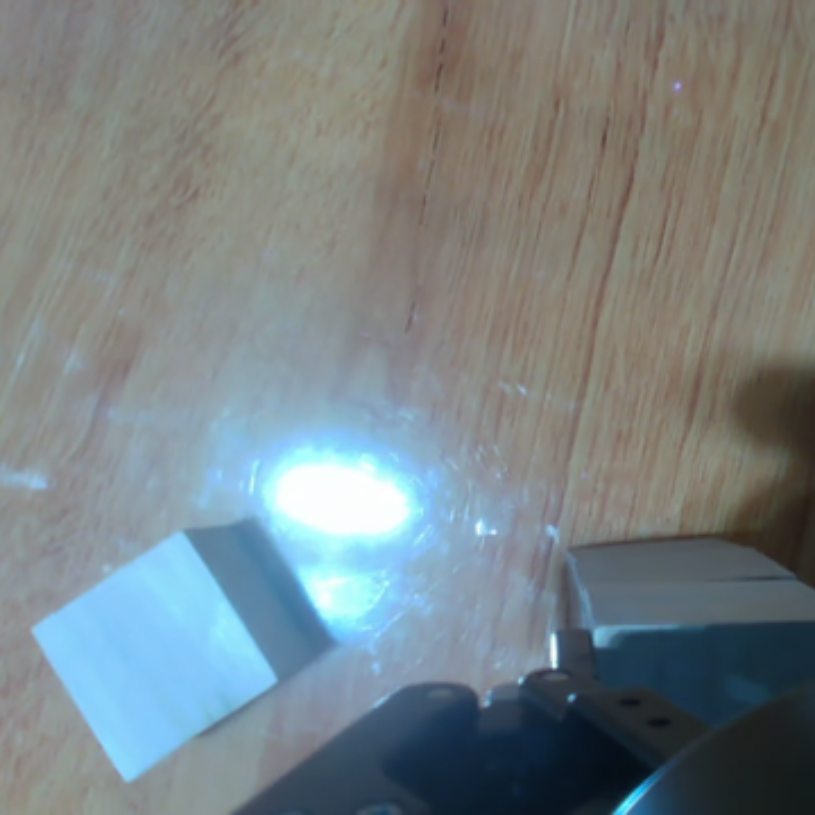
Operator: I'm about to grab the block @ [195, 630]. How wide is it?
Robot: about 4.9 centimeters
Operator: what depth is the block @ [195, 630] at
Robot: about 28.2 centimeters
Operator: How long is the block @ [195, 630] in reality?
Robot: about 7.4 centimeters
